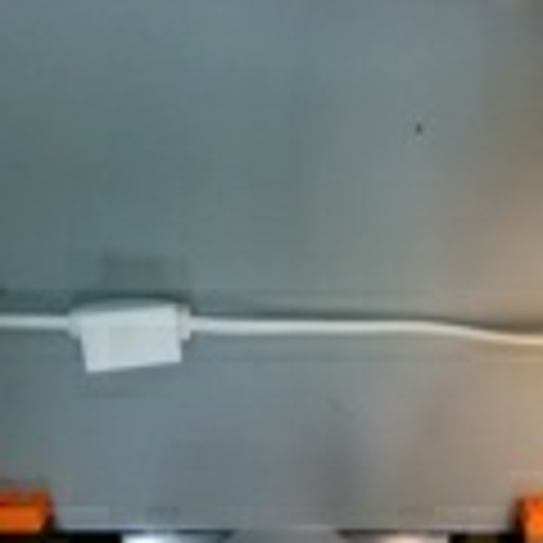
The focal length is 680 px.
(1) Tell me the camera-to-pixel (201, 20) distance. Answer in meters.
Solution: 0.299 metres.
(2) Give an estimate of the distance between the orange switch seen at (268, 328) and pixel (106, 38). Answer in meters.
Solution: Not in this picture.
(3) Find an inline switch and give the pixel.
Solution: (124, 332)
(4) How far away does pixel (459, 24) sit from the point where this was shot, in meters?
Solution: 0.299 metres.
